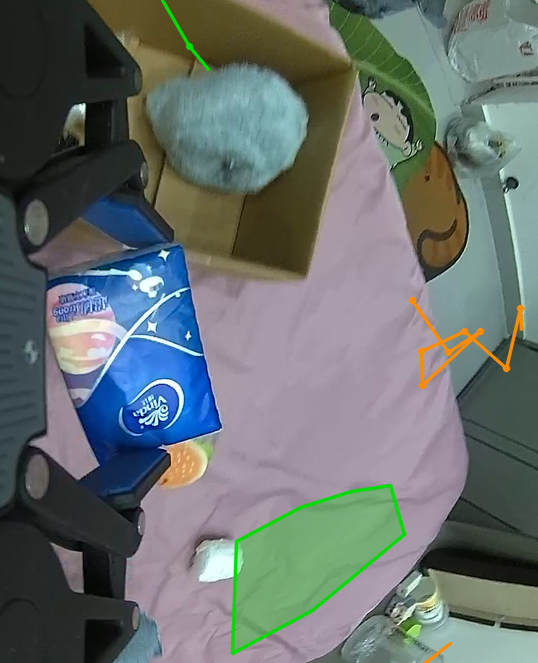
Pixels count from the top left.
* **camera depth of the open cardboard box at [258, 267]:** 0.235 m
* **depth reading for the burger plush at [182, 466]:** 0.304 m
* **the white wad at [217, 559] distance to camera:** 0.354 m
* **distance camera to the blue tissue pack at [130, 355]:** 0.125 m
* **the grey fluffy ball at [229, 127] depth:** 0.217 m
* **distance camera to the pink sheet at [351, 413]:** 0.433 m
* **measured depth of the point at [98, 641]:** 0.072 m
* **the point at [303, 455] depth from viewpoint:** 0.407 m
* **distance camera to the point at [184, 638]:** 0.373 m
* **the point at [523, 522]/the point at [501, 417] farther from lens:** The point at [501, 417]
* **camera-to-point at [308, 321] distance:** 0.379 m
